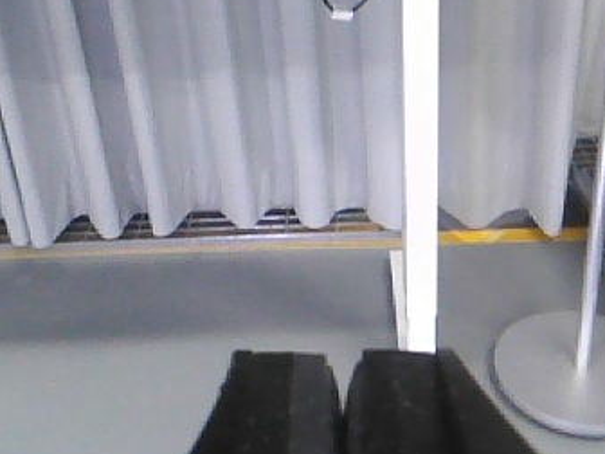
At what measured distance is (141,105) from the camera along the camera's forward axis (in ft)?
5.455

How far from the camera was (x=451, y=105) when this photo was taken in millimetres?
1705

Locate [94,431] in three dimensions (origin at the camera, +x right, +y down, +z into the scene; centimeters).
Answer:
(-32.0, 31.4, 141.7)

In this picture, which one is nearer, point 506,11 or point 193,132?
point 506,11

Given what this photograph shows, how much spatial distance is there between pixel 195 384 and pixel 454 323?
0.467m

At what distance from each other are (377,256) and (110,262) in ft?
1.741

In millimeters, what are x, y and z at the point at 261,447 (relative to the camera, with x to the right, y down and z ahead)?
(-4, 23, 95)

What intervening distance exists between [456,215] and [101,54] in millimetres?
771

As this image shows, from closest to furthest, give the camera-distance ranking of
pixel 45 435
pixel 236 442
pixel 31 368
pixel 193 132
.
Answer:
1. pixel 236 442
2. pixel 45 435
3. pixel 31 368
4. pixel 193 132

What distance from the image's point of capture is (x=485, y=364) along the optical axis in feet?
4.907

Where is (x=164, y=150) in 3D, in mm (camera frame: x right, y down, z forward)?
(-269, -150, 1746)

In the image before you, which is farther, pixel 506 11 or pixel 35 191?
pixel 35 191

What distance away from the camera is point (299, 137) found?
171.9cm

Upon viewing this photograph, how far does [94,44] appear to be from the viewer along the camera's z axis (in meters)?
1.636

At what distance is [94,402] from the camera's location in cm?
147.1

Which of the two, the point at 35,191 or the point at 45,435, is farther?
the point at 35,191

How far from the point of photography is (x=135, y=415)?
1437 mm

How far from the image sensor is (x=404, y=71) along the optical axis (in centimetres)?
113.1

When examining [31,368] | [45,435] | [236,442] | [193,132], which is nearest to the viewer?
[236,442]

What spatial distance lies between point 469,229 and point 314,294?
37.5 centimetres

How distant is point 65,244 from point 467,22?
0.906 meters

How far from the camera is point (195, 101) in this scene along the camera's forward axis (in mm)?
1709

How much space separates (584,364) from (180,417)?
25.09 inches
